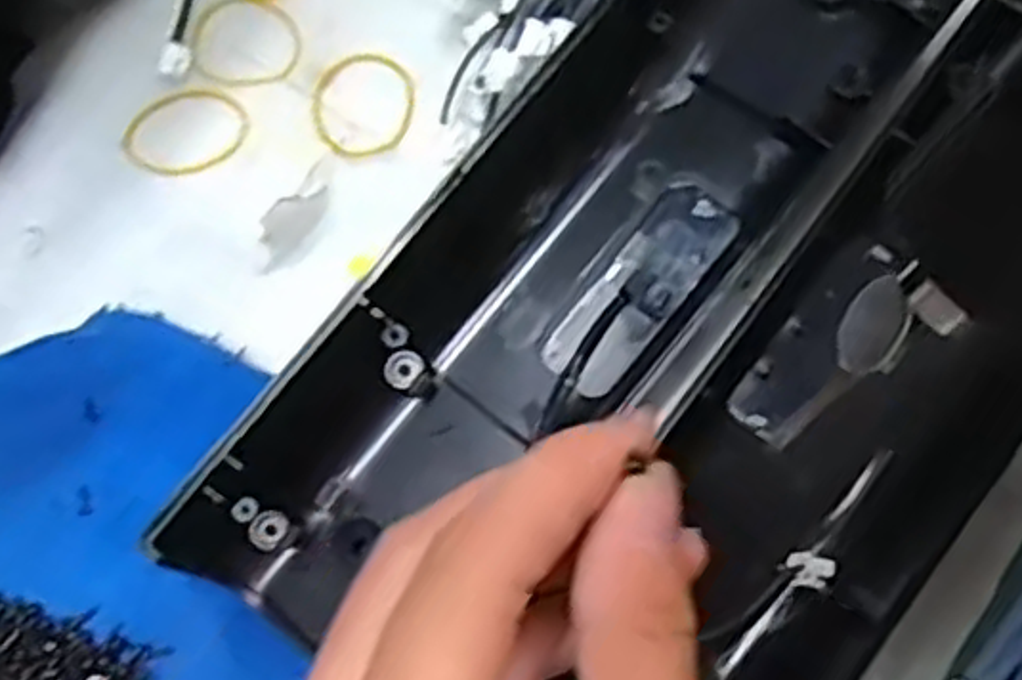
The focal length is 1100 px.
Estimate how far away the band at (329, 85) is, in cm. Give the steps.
Endpoints: (363, 52), (363, 159)
True span ≈ 3.0 cm
Span in the image = 159 - 52 = 107 px
Depth = focal length * true span / span in the image = 1100 * 3.0 / 107 = 30.8 cm
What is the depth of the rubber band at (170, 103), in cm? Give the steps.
Endpoints: (123, 131), (250, 131)
True span ≈ 3.5 cm
Span in the image = 250 - 123 = 127 px
Depth = focal length * true span / span in the image = 1100 * 3.5 / 127 = 30.3 cm
